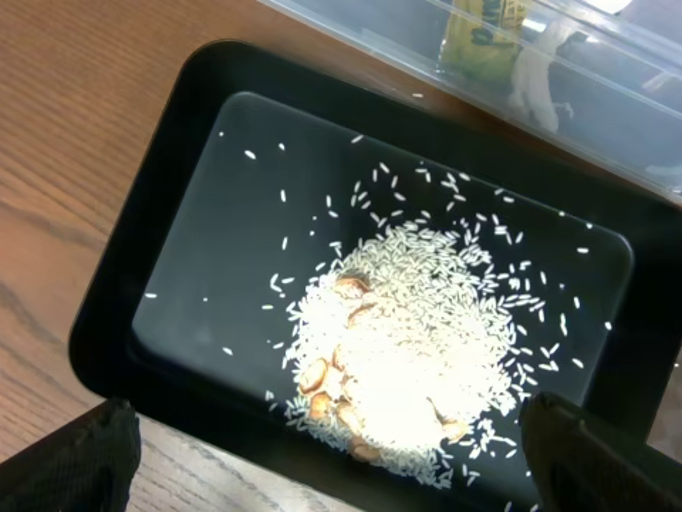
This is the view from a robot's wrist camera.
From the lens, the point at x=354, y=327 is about 254 mm away.
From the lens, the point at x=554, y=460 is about 80 mm away.
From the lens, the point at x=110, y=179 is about 266 mm away.
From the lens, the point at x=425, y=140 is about 253 mm away.
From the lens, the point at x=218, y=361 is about 256 mm away.
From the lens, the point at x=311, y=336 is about 255 mm away.
